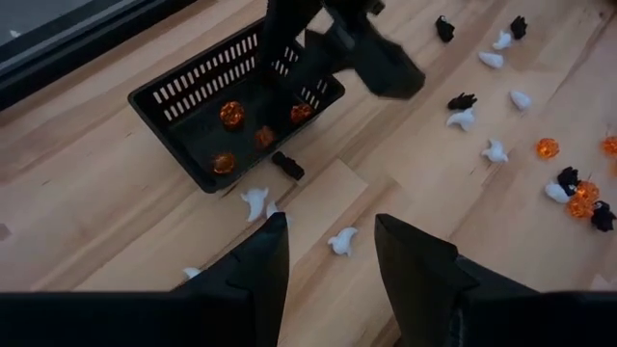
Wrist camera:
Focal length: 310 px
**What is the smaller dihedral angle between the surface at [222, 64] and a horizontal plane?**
80°.

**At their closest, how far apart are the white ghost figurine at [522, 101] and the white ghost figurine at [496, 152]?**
6.8 cm.

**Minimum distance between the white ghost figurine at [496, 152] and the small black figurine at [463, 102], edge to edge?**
4.4 cm.

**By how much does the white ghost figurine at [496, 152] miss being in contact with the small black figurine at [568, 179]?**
6.4 cm.

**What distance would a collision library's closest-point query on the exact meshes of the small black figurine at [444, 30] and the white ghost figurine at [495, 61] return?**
4.0 cm.

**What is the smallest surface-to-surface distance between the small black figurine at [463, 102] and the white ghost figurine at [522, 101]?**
5.4 cm.

